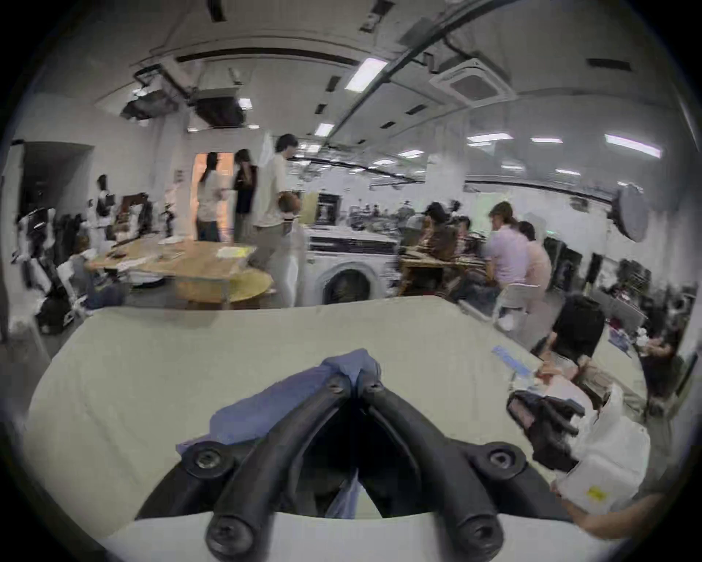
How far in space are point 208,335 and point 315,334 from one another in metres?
0.423

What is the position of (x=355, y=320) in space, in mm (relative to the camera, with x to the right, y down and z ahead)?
(16, 151, 799)

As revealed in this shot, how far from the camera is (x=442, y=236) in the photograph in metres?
1.456

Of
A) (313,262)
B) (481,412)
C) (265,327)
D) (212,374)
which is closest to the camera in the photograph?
(481,412)

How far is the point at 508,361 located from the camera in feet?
1.714

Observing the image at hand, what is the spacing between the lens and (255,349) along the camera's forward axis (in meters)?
0.618

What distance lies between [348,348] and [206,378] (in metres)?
0.452

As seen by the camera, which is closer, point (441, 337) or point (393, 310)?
point (441, 337)

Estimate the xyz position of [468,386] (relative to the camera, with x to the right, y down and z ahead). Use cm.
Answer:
(31.9, 28.5, 46.5)

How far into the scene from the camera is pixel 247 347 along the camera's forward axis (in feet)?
2.050

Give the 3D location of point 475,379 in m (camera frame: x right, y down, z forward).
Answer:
(0.352, 0.277, 0.479)

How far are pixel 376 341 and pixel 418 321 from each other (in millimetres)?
214

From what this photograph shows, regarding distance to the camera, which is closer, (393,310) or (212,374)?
(212,374)

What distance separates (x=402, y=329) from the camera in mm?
735

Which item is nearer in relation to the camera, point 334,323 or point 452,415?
point 452,415

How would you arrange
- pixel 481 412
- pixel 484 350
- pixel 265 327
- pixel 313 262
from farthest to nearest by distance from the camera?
1. pixel 313 262
2. pixel 265 327
3. pixel 484 350
4. pixel 481 412

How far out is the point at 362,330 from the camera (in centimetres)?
73.4

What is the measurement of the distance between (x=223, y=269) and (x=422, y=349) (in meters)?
0.913

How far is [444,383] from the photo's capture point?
48.3cm

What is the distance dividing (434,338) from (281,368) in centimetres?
50.8

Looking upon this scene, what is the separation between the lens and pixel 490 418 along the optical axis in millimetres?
358

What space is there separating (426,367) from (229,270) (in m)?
0.895

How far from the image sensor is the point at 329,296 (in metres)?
1.333
